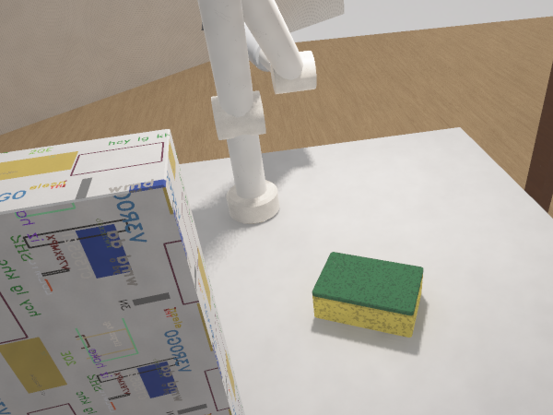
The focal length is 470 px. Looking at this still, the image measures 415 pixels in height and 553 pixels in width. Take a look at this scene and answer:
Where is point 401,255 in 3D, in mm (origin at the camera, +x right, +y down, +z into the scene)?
(157, 61, 571)

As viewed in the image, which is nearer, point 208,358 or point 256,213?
point 208,358

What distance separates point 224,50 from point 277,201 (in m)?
0.239

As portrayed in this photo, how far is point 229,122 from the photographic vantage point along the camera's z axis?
58.3cm

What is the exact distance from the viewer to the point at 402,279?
0.483m

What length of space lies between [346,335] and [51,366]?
309mm

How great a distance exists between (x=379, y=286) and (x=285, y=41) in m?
0.325

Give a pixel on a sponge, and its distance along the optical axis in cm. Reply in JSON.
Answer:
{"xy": [369, 293], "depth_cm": 47.3}

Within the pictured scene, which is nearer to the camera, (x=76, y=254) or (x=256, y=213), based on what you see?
(x=76, y=254)

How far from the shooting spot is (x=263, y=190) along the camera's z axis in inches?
25.88

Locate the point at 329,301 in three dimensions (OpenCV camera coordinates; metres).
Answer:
(0.056, 0.097, 0.482)

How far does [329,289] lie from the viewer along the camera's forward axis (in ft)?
1.593

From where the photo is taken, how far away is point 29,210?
0.191 meters

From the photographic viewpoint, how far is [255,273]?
1.899 ft

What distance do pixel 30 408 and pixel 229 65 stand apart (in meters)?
0.377

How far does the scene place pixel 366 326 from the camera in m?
0.481

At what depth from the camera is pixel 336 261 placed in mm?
519
